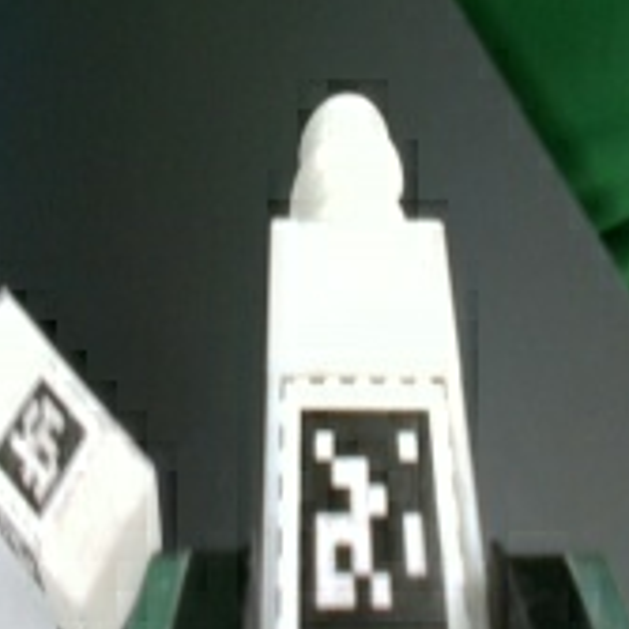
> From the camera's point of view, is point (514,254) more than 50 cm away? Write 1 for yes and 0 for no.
0
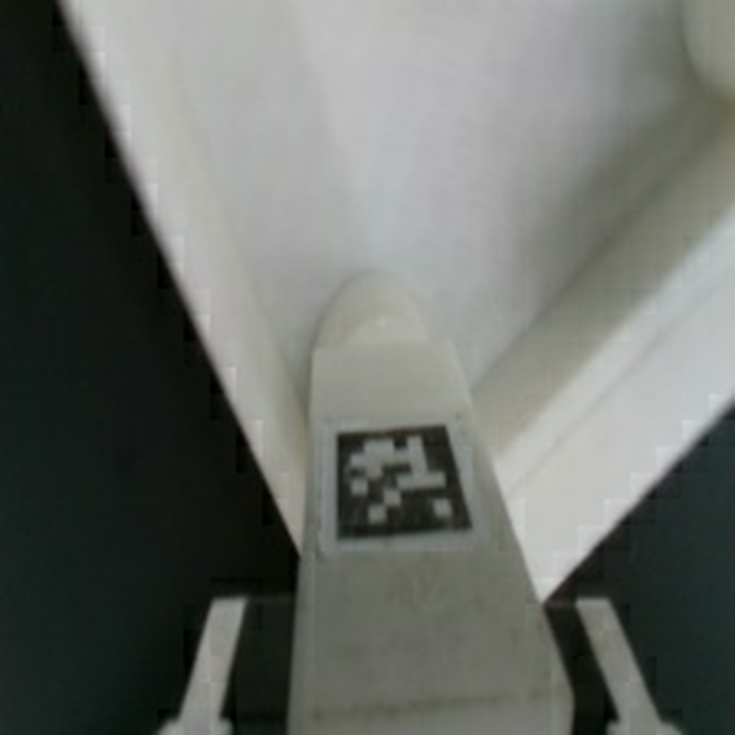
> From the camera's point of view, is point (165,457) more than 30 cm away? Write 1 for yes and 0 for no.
0
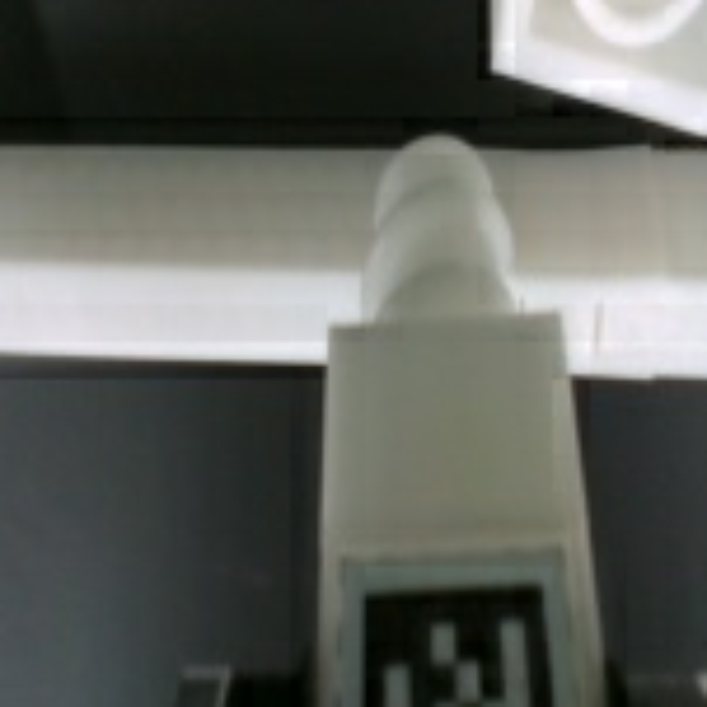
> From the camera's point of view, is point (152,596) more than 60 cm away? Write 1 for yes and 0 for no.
0
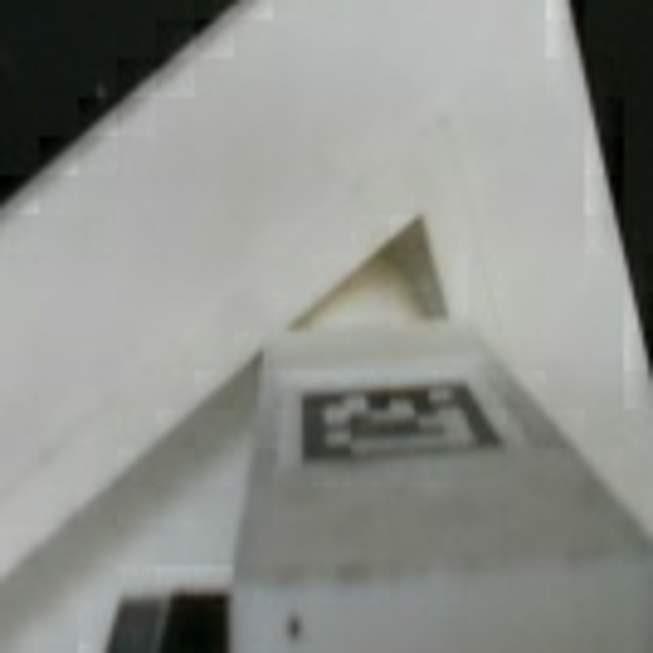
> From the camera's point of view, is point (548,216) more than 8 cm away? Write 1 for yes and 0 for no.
1
